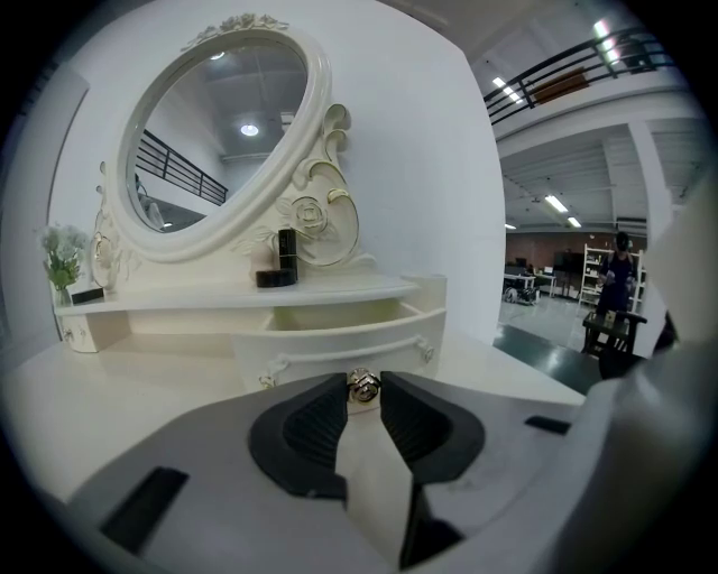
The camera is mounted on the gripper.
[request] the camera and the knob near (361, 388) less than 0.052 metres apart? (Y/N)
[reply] N
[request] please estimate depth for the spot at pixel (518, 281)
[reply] Approximately 3.692 metres
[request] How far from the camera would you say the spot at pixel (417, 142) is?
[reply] Approximately 0.330 metres
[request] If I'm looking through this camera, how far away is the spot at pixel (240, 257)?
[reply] Approximately 0.235 metres
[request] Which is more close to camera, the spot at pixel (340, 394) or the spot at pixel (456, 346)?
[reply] The spot at pixel (340, 394)
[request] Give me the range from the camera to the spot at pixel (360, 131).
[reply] Approximately 0.289 metres
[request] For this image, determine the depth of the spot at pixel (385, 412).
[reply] Approximately 0.091 metres
